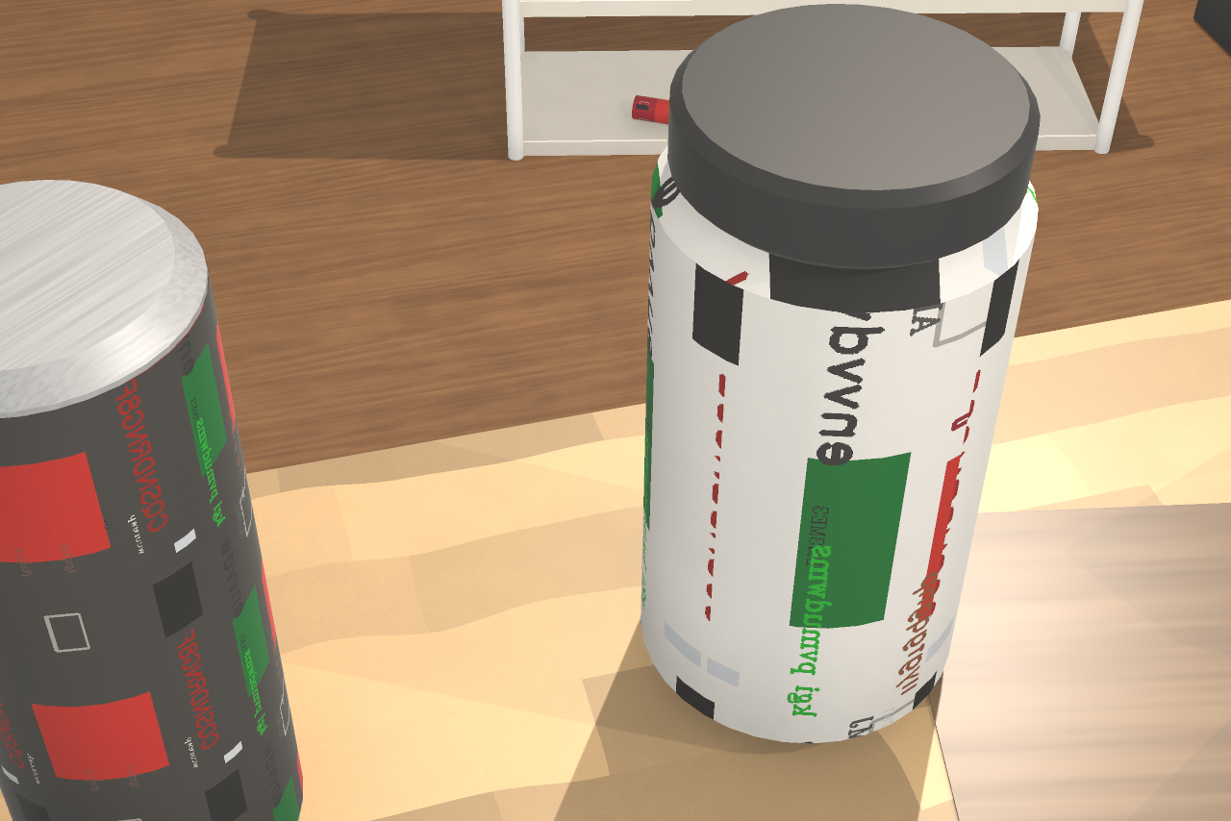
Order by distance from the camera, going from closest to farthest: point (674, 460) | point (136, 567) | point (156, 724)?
point (136, 567)
point (156, 724)
point (674, 460)

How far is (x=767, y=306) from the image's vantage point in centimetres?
28.0

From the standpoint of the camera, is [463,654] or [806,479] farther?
[463,654]

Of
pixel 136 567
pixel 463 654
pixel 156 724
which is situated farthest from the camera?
pixel 463 654

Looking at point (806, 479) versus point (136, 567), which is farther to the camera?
point (806, 479)

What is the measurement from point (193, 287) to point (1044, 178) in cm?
169.6

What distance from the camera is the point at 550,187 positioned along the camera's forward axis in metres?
1.837

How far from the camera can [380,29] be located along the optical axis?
81.64 inches

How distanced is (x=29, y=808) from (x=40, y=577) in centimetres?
6.5

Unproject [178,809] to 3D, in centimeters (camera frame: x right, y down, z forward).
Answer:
(-7.5, 6.8, 30.2)

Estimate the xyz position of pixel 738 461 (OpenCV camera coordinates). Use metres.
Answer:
(0.021, 0.009, 0.305)

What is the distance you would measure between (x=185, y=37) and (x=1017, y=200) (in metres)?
1.905

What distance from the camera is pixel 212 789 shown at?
0.304 m

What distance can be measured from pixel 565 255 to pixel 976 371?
1.468 metres

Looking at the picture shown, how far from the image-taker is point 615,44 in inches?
80.76

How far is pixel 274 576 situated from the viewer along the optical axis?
1.282ft

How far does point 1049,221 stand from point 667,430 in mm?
1556

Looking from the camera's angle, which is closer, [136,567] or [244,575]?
[136,567]

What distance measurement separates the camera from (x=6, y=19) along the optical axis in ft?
6.839

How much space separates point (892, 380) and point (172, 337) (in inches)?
4.48

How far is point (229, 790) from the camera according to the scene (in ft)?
1.010

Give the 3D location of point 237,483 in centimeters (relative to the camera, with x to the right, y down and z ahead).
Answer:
(-6.0, 1.2, 28.0)

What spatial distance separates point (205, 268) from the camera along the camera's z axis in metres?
0.260
